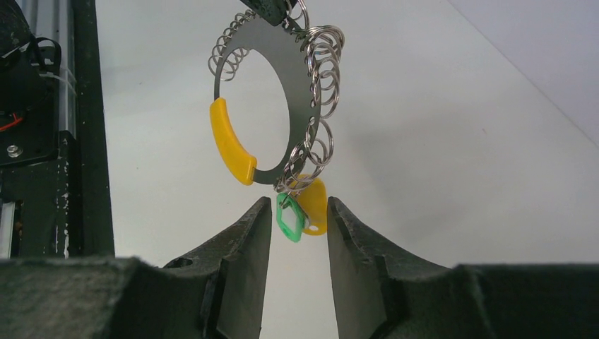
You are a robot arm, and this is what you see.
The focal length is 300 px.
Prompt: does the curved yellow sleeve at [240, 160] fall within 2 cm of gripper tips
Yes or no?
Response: no

